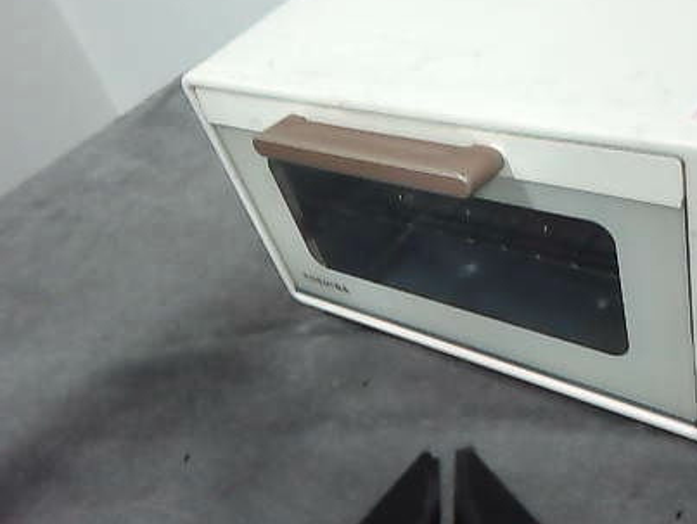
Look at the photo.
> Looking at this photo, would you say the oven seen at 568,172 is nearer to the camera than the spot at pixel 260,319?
yes
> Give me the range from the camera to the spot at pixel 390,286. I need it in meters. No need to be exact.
0.50 meters
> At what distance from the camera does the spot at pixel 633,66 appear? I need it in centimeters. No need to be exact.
32 centimeters
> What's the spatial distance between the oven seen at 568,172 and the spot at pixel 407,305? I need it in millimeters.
198 millimeters
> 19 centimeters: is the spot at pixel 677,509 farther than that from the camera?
yes
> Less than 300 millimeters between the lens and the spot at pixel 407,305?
no
